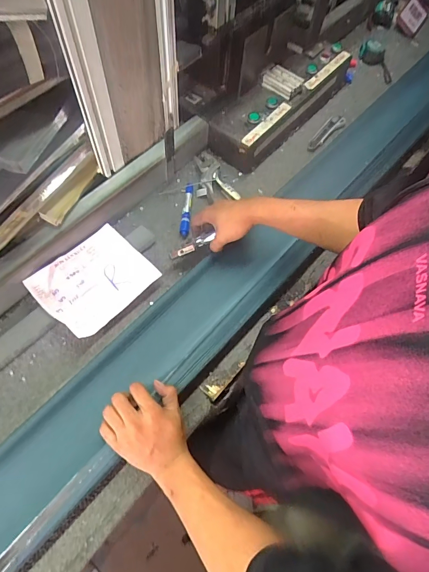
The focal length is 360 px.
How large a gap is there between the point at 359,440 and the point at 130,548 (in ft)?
4.462

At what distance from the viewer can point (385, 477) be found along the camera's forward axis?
22.5cm

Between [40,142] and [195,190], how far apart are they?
0.344 metres

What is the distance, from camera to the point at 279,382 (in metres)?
0.401

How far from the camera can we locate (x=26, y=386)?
618 mm

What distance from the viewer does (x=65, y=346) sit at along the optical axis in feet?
2.131

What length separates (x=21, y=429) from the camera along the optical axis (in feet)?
1.867

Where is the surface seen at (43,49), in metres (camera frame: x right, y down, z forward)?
(-0.222, -0.308, 0.475)

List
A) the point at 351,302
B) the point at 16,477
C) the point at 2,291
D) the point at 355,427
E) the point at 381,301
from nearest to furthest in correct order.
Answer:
1. the point at 355,427
2. the point at 381,301
3. the point at 351,302
4. the point at 16,477
5. the point at 2,291

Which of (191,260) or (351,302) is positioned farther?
(191,260)

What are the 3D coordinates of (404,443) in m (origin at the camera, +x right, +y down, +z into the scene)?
(0.113, 0.094, 0.218)

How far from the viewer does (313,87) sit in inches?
34.82

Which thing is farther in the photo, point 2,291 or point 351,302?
point 2,291

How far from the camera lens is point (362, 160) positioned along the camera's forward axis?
2.750ft

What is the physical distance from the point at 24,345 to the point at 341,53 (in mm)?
1000

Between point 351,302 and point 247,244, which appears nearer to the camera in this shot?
point 351,302

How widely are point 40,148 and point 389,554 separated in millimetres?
619

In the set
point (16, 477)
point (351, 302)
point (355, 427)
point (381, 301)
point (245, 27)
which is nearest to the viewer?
point (355, 427)

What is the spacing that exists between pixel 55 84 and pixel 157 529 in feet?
4.606

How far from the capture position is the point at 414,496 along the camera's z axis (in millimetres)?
205

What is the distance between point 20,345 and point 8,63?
16.99 inches

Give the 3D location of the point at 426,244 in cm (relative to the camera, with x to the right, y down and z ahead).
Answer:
(15.2, -3.0, 26.1)

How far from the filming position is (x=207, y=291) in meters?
0.695
